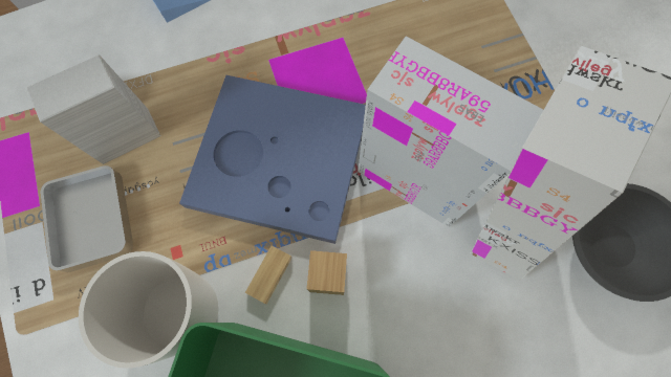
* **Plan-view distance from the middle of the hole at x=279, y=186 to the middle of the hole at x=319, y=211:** 4cm
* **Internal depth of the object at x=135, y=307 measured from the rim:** 9cm
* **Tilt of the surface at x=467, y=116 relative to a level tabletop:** 0 deg
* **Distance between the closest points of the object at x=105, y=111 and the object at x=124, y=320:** 13cm
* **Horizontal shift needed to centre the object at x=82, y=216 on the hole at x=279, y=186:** 18cm
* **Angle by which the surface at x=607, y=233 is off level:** 0 deg
